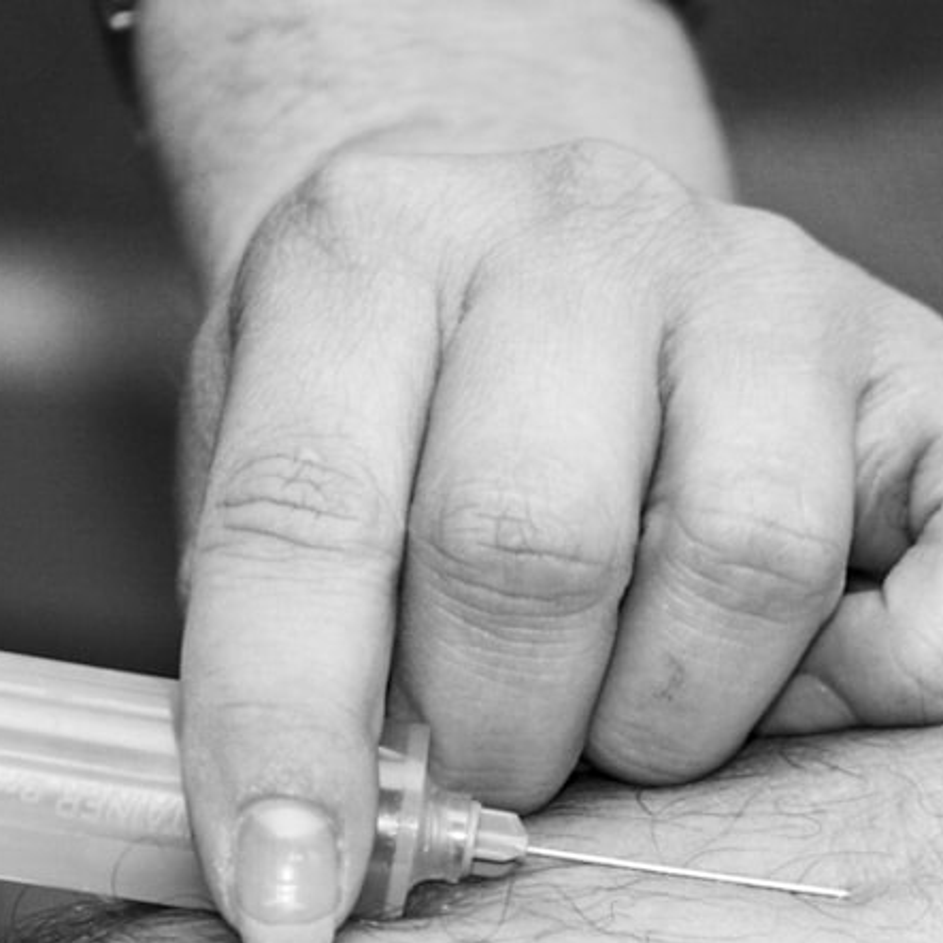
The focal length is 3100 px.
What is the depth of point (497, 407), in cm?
29.2
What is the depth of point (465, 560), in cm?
28.5
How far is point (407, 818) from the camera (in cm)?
28.1
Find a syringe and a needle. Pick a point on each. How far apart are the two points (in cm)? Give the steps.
Syringe: pixel (120, 786), depth: about 28.4 cm
Needle: pixel (686, 873), depth: about 28.2 cm
Gap in the image plane: about 5.2 cm
Depth gap = 28.4 - 28.2 = 0.2 cm
Distance = sqrt(gap in the image plane^2 + depth gap^2) = sqrt(5.2^2 + 0.2^2) = 5.2 cm
